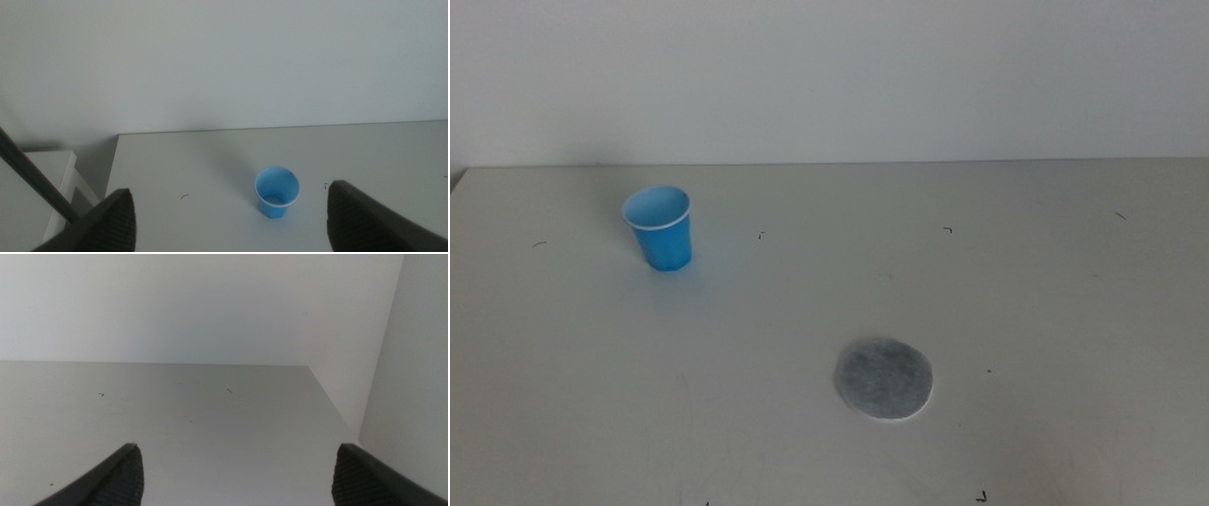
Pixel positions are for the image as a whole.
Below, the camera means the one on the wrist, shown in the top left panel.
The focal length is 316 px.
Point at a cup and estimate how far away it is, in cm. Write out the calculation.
Pixel: (276, 192)
Opposite edges: (276, 166), (276, 218)
Apparent span = 218 - 166 = 52 px
Physical span ~ 9.0 cm
Distance from the camera = focal length * physical span / apparent span = 316 * 9.0 / 52 = 54.7 cm
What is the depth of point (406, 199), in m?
0.552
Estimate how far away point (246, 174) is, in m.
0.597
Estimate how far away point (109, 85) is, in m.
0.559
